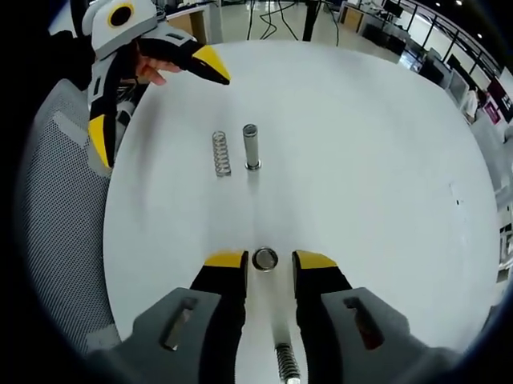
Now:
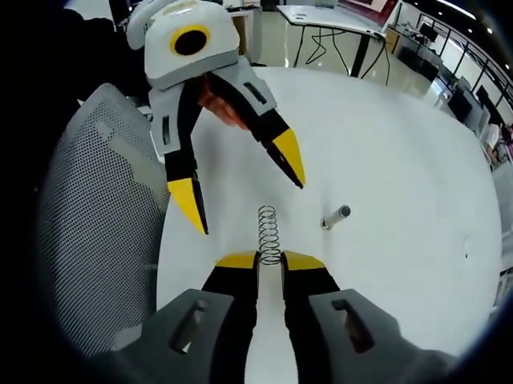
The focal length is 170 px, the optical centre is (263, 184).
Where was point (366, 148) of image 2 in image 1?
[303, 91]
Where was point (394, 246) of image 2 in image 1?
[353, 183]
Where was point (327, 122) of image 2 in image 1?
[258, 76]
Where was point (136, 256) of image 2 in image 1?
[85, 230]
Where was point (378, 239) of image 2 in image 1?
[327, 175]
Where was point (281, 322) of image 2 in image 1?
hidden
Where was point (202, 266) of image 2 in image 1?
[131, 226]
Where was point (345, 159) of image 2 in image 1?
[276, 102]
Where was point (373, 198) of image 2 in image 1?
[313, 133]
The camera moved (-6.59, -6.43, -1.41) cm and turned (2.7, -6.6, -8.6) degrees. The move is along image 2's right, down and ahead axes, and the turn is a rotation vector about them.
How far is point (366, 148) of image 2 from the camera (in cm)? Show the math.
Same point in image 1: (303, 91)
Lens distortion: too large to triangulate
Depth by eye ≈ 25.4 cm
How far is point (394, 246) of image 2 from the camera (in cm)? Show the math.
Same point in image 1: (353, 183)
Lens distortion: too large to triangulate
Depth by eye ≈ 17.7 cm
